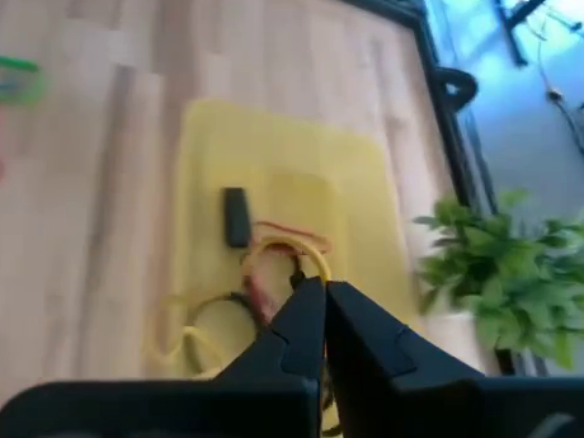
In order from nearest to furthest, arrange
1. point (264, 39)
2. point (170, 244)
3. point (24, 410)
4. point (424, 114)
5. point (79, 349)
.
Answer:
point (24, 410)
point (79, 349)
point (170, 244)
point (264, 39)
point (424, 114)

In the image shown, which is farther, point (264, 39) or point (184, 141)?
point (264, 39)

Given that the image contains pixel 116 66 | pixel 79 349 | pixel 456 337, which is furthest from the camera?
pixel 456 337

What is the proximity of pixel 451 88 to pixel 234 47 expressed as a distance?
315 mm

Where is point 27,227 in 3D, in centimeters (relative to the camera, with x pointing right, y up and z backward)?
(-18.5, -0.6, -28.4)

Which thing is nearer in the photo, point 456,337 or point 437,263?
point 437,263

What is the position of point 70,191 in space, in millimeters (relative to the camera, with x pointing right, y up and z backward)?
(-167, 21, -308)

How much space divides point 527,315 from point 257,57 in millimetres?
364

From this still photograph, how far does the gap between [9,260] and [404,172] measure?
0.398 meters

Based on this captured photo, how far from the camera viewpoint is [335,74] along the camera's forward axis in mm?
507

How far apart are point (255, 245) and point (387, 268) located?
0.143 m

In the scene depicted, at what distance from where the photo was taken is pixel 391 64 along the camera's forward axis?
0.570m

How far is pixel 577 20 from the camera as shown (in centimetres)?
340.1

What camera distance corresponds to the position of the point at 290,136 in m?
0.430

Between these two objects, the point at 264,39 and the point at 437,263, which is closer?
the point at 437,263

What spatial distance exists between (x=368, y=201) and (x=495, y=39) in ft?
9.867

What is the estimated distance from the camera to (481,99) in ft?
8.040

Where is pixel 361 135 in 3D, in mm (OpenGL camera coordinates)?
(81, 98, -483)

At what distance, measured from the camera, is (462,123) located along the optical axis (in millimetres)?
555

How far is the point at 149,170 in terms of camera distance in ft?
1.126

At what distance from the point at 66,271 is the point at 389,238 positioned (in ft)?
0.979

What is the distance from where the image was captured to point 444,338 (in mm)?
410

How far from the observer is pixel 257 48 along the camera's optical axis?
46.2cm
